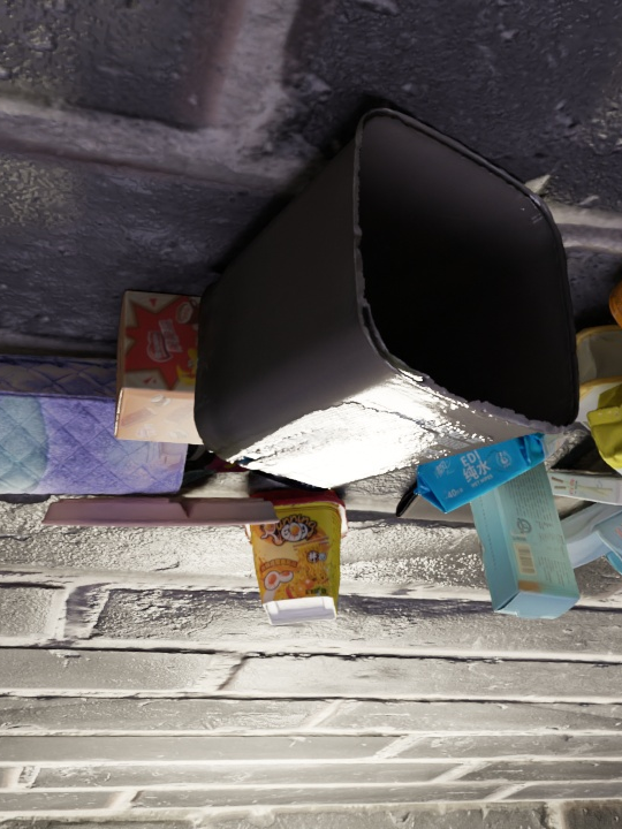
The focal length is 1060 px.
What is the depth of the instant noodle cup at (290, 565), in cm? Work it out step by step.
Edge pixels: (294, 489), (294, 623)
Actual span ≈ 14.7 cm
Span in pixels = 623 − 489 = 134 px
Depth = focal length × actual span ÷ span in pixels = 1060 × 14.7 ÷ 134 = 116.3 cm
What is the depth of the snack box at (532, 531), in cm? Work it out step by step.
Edge pixels: (512, 479), (550, 619)
Actual span ≈ 14.9 cm
Span in pixels = √((550 − 512)² + (619 − 479)²) = 145 px
Depth = focal length × actual span ÷ span in pixels = 1060 × 14.9 ÷ 145 = 108.9 cm
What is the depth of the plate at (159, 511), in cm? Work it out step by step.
Edge pixels: (45, 511), (275, 511)
Actual span ≈ 22.6 cm
Span in pixels = 275 − 45 = 230 px
Depth = focal length × actual span ÷ span in pixels = 1060 × 22.6 ÷ 230 = 104.2 cm
